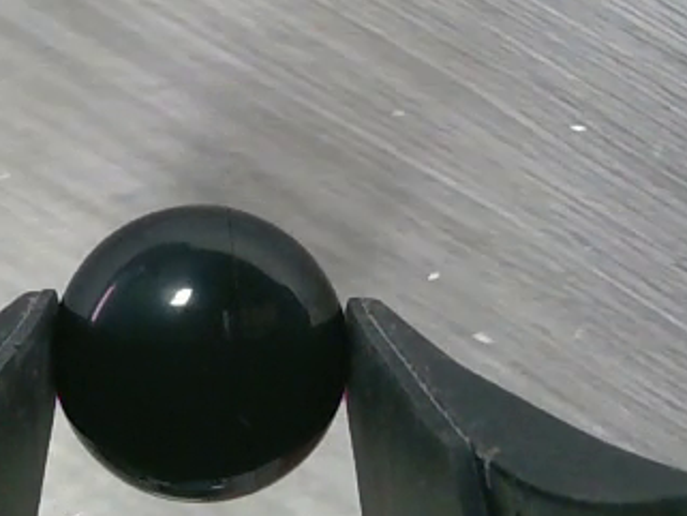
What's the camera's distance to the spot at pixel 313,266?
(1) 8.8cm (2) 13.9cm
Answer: (2) 13.9cm
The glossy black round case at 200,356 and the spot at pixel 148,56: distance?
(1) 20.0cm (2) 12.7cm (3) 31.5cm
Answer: (2) 12.7cm
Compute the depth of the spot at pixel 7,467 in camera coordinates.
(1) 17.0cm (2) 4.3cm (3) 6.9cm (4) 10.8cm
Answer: (4) 10.8cm
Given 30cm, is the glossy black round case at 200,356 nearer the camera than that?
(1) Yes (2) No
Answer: (1) Yes
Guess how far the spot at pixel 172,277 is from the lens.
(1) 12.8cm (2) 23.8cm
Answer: (1) 12.8cm
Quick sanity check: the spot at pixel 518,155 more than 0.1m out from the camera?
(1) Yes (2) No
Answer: (1) Yes
